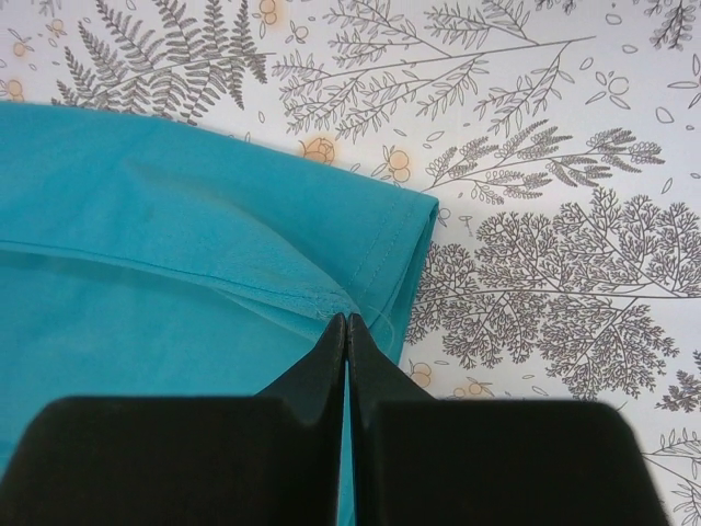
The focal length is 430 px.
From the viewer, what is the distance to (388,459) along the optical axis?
0.032 metres

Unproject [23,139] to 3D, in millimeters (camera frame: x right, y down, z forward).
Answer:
(-199, -78, 259)

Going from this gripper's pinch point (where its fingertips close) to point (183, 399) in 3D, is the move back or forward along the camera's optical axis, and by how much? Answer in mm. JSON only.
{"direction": "back", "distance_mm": 115}

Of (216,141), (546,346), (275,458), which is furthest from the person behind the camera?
(216,141)

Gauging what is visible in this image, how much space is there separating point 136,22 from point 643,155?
11.08 inches

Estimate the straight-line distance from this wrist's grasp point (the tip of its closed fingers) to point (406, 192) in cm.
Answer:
10.0

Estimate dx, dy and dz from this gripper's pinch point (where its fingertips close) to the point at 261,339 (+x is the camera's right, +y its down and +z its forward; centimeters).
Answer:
(-5.3, 2.4, 11.0)

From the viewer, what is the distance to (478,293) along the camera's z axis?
22.6 centimetres

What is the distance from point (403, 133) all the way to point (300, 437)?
20.1 cm

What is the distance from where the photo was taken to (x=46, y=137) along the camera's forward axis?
0.256 metres

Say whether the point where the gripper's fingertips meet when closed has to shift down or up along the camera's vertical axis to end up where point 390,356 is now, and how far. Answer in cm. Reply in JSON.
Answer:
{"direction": "down", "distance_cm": 3.0}

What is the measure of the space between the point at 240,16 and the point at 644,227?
0.234 meters

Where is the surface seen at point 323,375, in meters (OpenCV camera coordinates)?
(-0.006, 0.023, 0.091)

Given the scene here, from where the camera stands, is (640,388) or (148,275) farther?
(148,275)

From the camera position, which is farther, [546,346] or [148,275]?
[148,275]

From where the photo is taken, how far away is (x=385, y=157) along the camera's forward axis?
227 millimetres

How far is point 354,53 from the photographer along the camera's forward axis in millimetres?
222

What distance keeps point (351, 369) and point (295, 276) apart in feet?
0.248

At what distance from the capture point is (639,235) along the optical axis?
0.666 ft

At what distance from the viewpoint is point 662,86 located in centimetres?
19.2

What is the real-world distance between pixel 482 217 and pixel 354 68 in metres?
0.102

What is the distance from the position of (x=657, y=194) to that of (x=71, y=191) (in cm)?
30.3

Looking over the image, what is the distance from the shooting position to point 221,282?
17.6cm

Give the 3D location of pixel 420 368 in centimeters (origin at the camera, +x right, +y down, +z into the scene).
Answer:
(3.9, 5.6, 24.0)

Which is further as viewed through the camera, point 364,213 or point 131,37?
point 131,37

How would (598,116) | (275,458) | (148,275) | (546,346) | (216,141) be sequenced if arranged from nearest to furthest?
(275,458) < (598,116) < (546,346) < (216,141) < (148,275)

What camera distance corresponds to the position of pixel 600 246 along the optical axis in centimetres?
20.8
